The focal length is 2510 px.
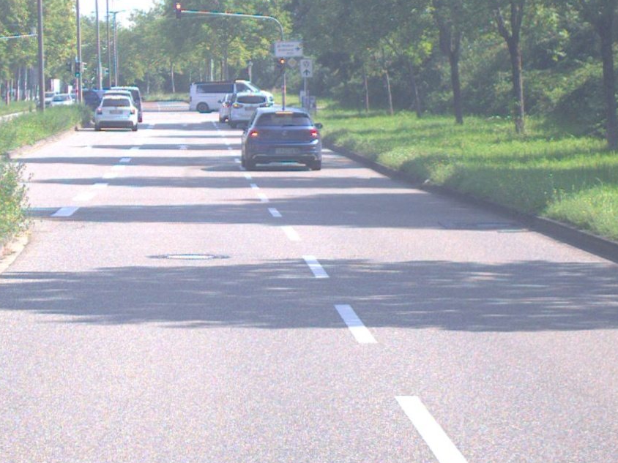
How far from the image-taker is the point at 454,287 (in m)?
20.6

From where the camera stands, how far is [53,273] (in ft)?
72.3

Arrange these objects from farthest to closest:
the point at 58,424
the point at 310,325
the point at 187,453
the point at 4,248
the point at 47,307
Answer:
the point at 4,248
the point at 47,307
the point at 310,325
the point at 58,424
the point at 187,453

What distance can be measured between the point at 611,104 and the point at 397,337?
158 ft

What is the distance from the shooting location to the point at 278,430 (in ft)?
38.5

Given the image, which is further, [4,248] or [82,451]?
[4,248]

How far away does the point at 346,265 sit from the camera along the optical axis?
23.4 meters

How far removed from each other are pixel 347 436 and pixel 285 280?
986 cm

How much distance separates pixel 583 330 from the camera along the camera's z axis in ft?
56.0

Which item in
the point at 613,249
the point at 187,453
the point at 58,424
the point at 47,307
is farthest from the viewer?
the point at 613,249

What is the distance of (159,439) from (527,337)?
5.54 meters

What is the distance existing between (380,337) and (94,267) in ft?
22.2

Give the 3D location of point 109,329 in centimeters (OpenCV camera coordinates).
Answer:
(-134, 66, 1682)

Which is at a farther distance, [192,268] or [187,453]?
[192,268]

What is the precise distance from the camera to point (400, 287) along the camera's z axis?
67.6ft

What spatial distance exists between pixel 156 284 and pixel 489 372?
267 inches

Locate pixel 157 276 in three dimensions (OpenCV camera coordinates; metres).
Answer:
(-1.31, 0.38, 21.70)

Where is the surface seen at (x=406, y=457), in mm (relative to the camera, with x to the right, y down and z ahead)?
(415, 969, 10916)

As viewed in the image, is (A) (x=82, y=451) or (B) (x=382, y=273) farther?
(B) (x=382, y=273)

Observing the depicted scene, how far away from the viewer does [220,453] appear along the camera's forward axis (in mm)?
10844

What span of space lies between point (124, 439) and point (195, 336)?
4976 mm

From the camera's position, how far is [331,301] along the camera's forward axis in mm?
19233

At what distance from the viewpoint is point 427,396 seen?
43.2 feet
